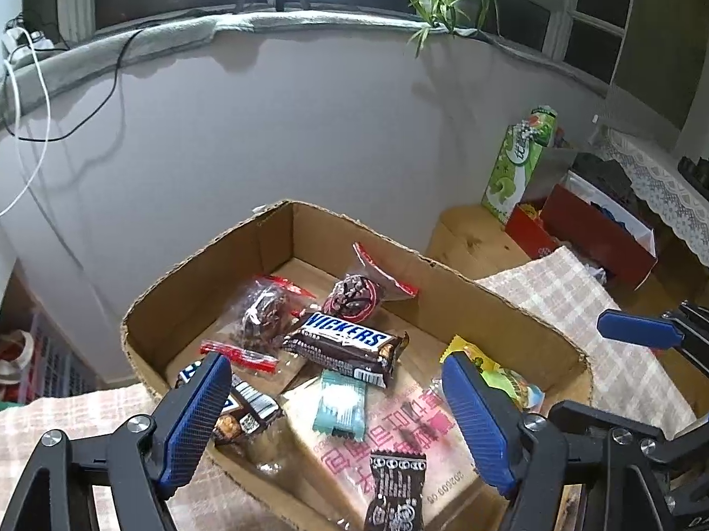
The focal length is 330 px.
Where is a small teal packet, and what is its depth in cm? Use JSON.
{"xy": [344, 402], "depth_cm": 15.4}
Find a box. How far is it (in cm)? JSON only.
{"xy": [214, 253], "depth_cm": 21.0}
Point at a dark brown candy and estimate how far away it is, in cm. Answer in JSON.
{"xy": [395, 501], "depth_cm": 11.4}
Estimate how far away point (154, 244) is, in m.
0.54
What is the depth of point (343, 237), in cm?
24.3
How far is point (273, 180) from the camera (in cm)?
55.1
